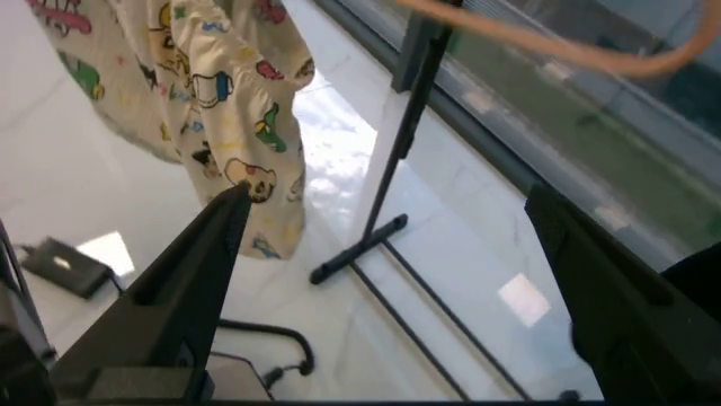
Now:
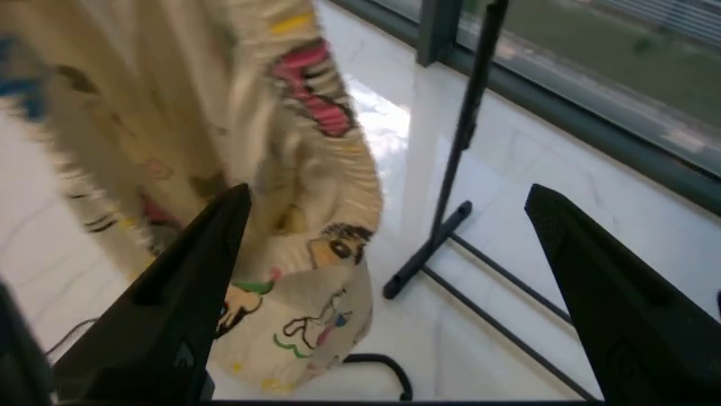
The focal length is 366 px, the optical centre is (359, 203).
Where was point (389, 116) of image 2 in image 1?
[357, 132]
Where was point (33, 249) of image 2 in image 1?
out of view
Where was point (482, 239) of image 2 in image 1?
[410, 250]
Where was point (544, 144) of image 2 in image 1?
[483, 182]
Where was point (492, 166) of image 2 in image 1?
[435, 190]
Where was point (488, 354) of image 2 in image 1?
[390, 349]
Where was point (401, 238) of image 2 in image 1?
[338, 234]
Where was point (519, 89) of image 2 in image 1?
[473, 130]
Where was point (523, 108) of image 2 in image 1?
[473, 148]
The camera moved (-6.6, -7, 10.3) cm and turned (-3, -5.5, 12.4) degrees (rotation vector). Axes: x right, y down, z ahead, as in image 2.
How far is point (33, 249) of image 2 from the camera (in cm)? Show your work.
In image 1: out of view, so can't triangulate
Depth ≈ 115.8 cm
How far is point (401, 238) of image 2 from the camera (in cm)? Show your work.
In image 1: (338, 234)
Lens distortion: small
With the camera's turn undone = (338, 234) rotated by (3, 5.5, -12.4) degrees = (378, 215)
Shift in x = 378 - 401 = -23 px
Pixels from centre = 378 - 359 = 19 px
Depth = (focal length · move right - pixels from centre · move ahead) / shift = (366 · (-6.6) - 19 · 10.3) / (-23) = (-2415.6 - 195.7) / (-23) = -2611.3 / (-23) = 113.5 cm
